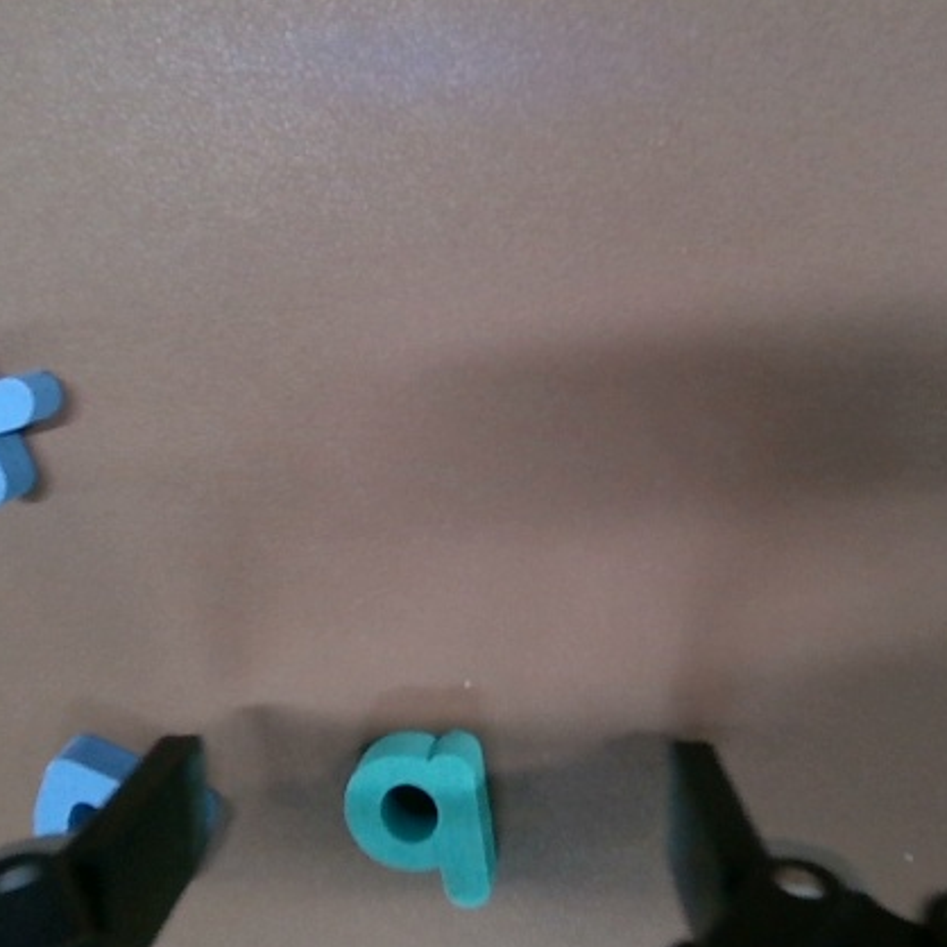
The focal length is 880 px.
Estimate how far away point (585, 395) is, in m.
0.140
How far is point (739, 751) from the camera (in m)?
0.152
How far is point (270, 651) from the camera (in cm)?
15.8
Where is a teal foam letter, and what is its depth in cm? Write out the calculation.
Location: (417, 807)
Endpoints: (348, 823), (490, 818)
Span in the image = √((490 - 348)² + (823 - 818)²) = 142 px
Real span ≈ 2.5 cm
Distance from the camera = focal length × real span / span in the image = 880 × 2.5 / 142 = 15.5 cm
